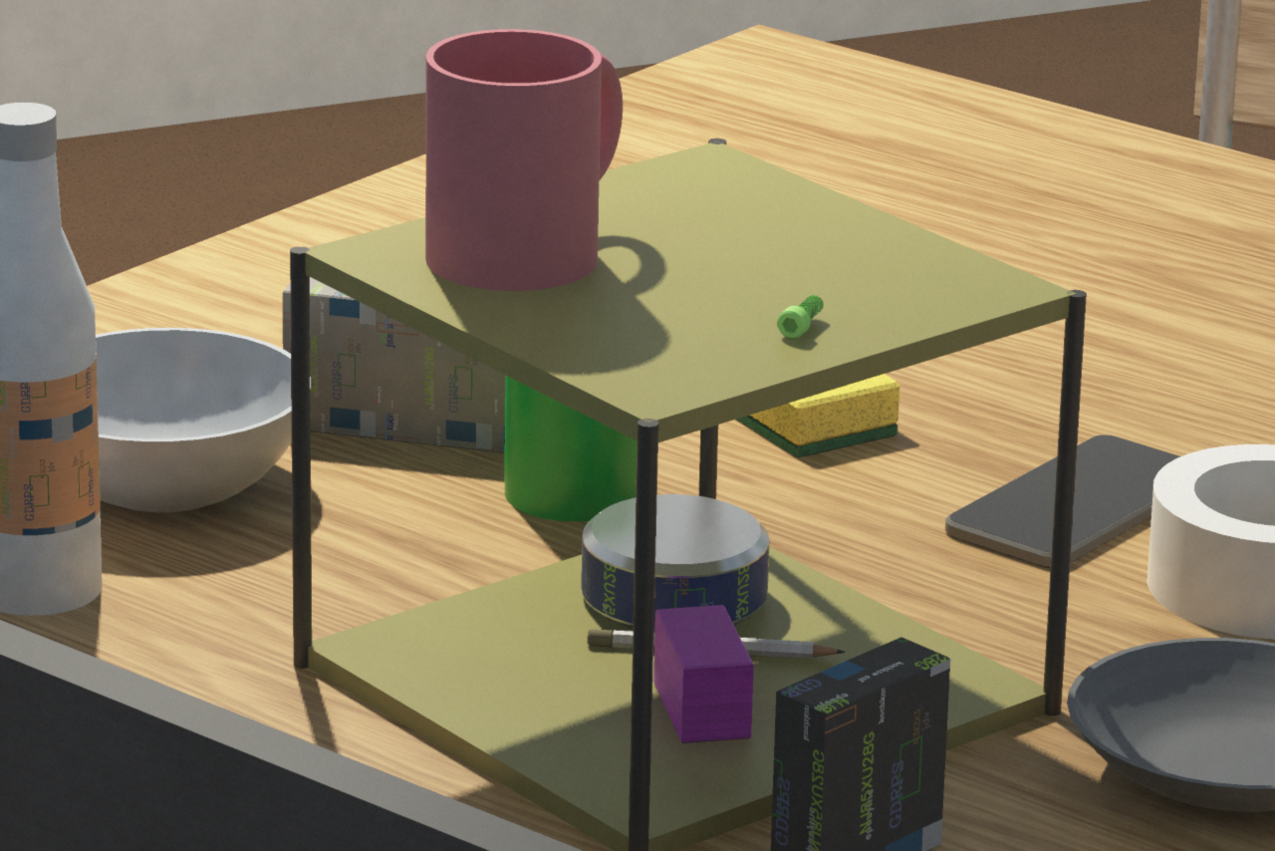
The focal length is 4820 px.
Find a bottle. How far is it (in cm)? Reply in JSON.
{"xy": [44, 385], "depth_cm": 215.1}
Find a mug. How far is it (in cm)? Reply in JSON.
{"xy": [517, 157], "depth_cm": 201.3}
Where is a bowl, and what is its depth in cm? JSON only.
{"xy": [187, 404], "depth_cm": 237.2}
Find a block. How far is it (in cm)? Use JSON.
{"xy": [703, 674], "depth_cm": 205.4}
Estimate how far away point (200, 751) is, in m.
1.656
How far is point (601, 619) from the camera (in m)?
2.179
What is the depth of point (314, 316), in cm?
237.0
